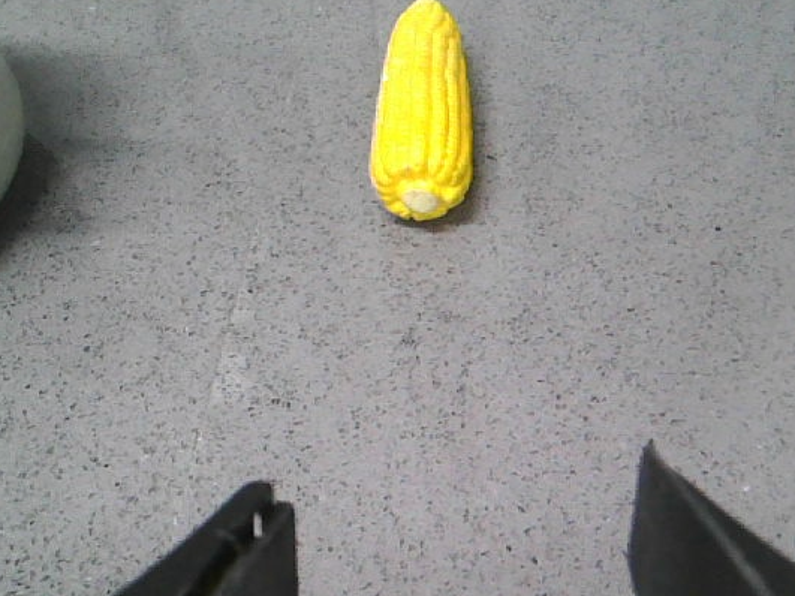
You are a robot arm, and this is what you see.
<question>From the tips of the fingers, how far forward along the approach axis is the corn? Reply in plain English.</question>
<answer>The forward distance from the fingertips along the gripper's pointing direction to the corn is 25.9 cm.</answer>
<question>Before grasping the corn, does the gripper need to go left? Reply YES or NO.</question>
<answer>YES</answer>
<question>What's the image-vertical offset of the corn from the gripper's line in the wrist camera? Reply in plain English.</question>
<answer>The TCP, moving up or down in the tool frame to center on the corn, needs to go 2.3 cm up.</answer>
